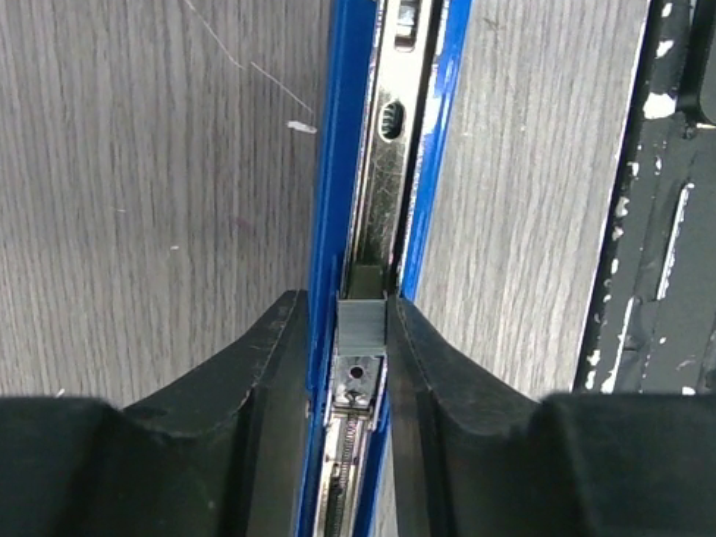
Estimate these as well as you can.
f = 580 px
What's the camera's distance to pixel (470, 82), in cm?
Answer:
approx. 16.3 cm
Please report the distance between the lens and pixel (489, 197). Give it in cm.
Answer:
approx. 17.5 cm
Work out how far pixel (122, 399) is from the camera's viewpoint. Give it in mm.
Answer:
approx. 196 mm
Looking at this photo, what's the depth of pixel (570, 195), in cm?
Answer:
approx. 17.6 cm
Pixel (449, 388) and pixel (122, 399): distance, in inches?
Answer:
approx. 5.7 in
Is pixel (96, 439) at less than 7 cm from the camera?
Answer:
yes
